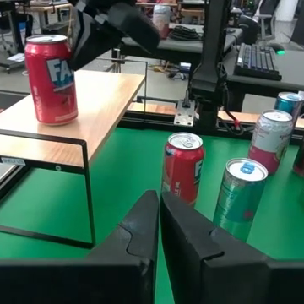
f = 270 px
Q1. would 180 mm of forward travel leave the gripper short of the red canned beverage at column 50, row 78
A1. Yes

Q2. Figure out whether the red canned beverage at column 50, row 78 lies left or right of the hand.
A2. Left for the red canned beverage at column 50, row 78.

